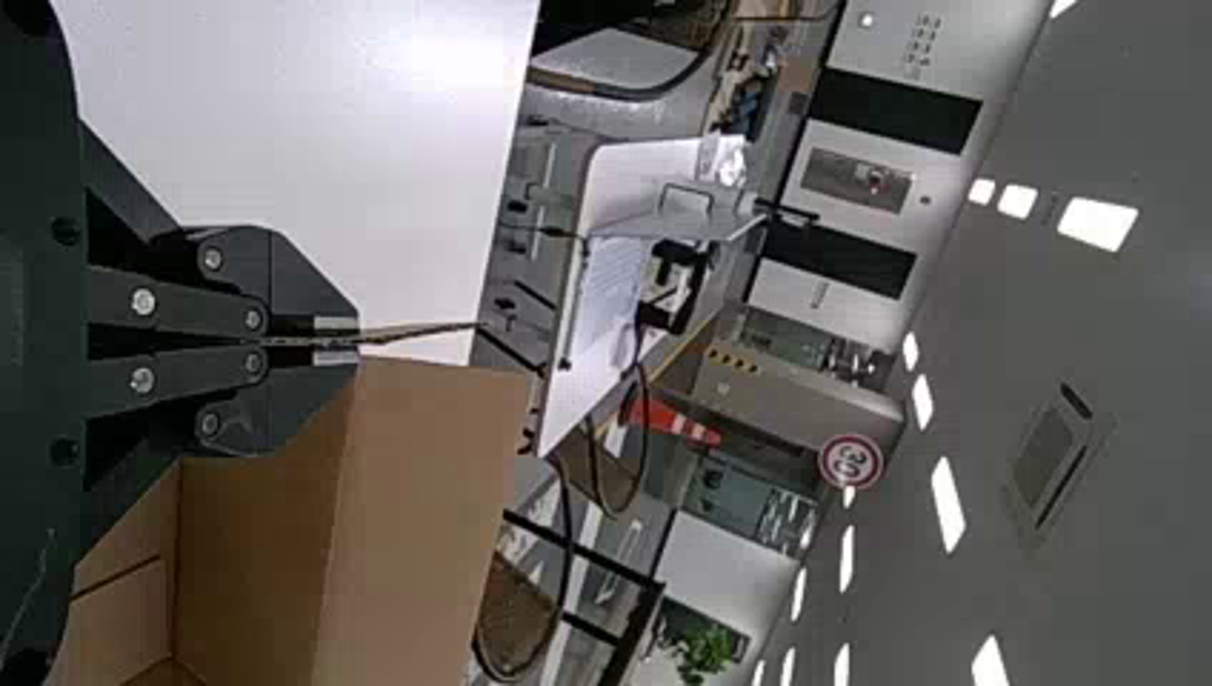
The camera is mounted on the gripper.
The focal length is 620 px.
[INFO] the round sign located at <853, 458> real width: 456 millimetres.
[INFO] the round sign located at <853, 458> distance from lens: 4737 millimetres.
